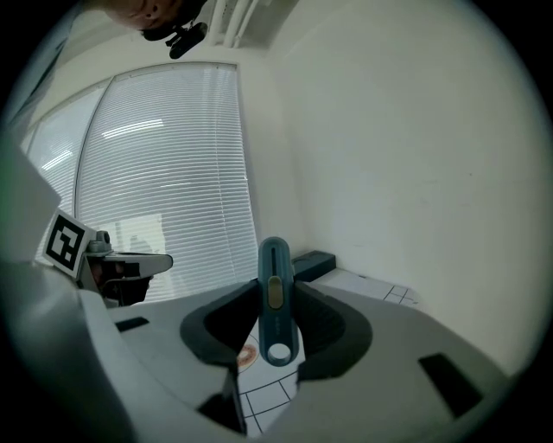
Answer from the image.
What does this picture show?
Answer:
A fisheye view from a gripper shows its dark-tipped jaws holding a teal utility knife upright, with a white wall and a window covered by blinds behind it.
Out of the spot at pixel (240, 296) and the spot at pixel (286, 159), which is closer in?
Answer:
spot at pixel (240, 296)
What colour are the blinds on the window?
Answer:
The blinds are white.
